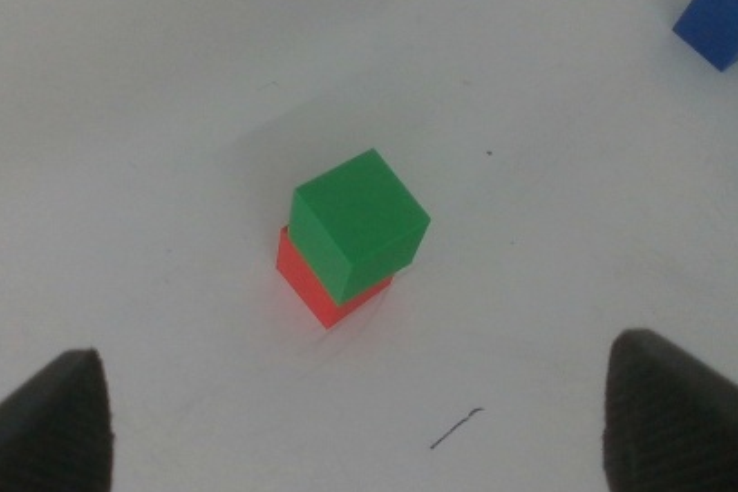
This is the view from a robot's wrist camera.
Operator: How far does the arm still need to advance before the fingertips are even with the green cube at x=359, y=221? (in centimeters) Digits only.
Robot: 28.2
